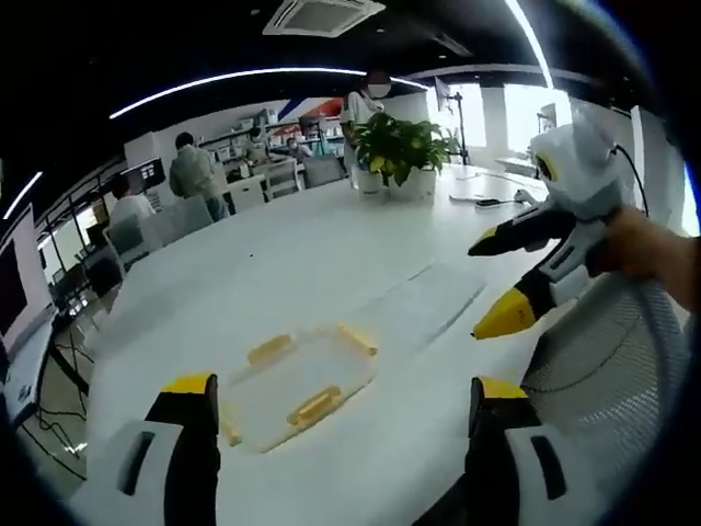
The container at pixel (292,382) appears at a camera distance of 23.9 cm.
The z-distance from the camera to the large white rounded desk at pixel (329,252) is 51.4 cm.
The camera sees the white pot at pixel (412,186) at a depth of 76.1 cm.
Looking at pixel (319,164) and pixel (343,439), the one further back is pixel (319,164).
